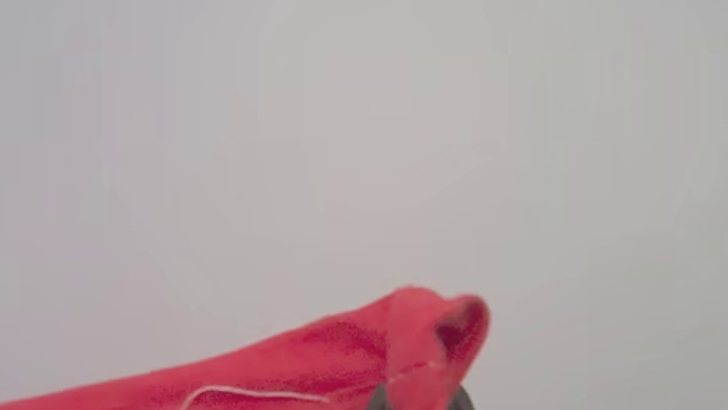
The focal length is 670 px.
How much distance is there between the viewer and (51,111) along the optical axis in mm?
283

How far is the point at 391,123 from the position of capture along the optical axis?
0.290 m

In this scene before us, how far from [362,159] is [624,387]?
0.188 metres

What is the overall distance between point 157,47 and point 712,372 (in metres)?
0.313

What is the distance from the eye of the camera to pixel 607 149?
298 millimetres

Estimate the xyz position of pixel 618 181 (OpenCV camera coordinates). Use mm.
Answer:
(115, -11, 303)

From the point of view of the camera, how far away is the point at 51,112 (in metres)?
0.283

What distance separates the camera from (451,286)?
0.320 meters

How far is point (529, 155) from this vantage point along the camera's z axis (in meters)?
0.297

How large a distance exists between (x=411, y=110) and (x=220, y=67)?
7.9 cm

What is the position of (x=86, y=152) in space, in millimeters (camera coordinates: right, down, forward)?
(-114, -21, 289)

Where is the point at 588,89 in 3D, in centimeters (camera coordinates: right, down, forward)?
(9.5, -4.9, 28.8)

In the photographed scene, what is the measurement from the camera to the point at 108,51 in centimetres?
27.6

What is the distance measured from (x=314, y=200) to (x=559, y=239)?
0.115 meters

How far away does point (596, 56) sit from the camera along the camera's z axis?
283 mm

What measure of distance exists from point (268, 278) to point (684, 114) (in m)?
0.200

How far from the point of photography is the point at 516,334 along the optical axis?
1.074ft

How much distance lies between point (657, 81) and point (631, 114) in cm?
1.7
